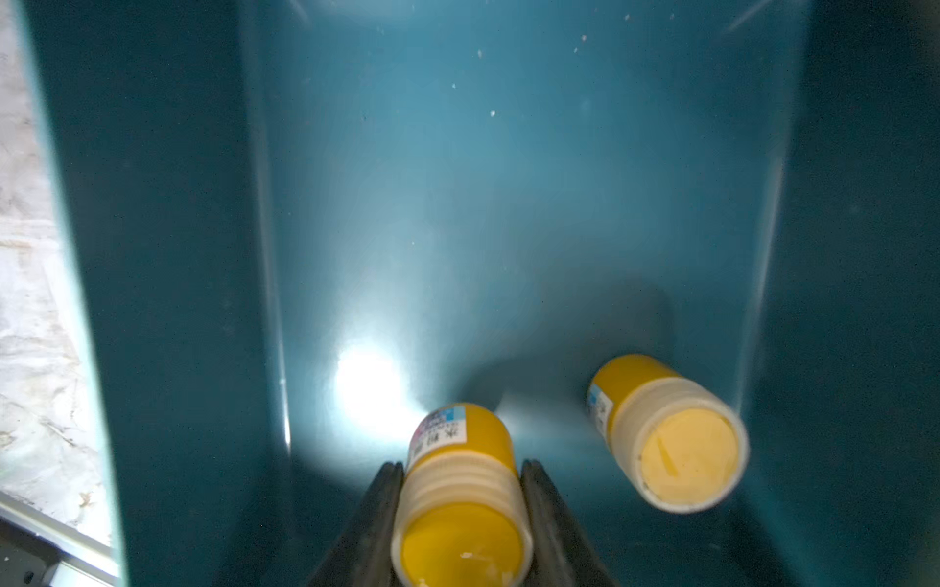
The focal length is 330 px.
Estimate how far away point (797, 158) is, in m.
0.106
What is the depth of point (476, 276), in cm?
11.7
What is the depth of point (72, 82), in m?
0.060
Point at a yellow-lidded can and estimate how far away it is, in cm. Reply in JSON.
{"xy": [461, 536], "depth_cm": 7.2}
